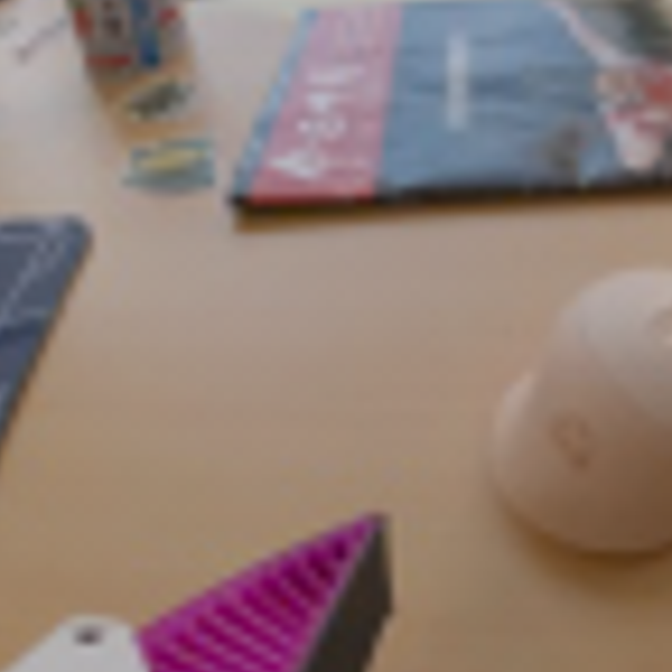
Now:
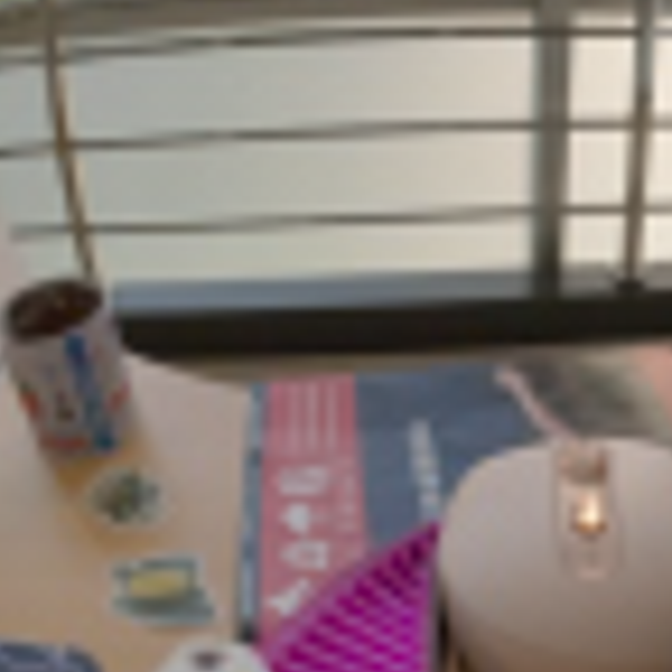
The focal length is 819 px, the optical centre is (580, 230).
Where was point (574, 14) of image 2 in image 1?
out of view
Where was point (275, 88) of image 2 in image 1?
out of view
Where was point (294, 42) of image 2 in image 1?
out of view
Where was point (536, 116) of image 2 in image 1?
out of view
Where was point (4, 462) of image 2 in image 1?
[52, 88]
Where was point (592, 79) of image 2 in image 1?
out of view
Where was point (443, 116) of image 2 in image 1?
out of view
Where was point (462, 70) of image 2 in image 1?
out of view
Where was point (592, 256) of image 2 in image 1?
out of view
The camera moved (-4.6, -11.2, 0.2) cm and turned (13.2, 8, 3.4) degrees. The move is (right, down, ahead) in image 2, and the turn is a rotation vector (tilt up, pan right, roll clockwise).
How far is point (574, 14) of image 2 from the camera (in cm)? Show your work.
Same point in image 1: out of view, so can't triangulate
Estimated depth: about 174.6 cm
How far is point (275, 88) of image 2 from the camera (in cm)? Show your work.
Same point in image 1: out of view, so can't triangulate
Estimated depth: about 168.7 cm
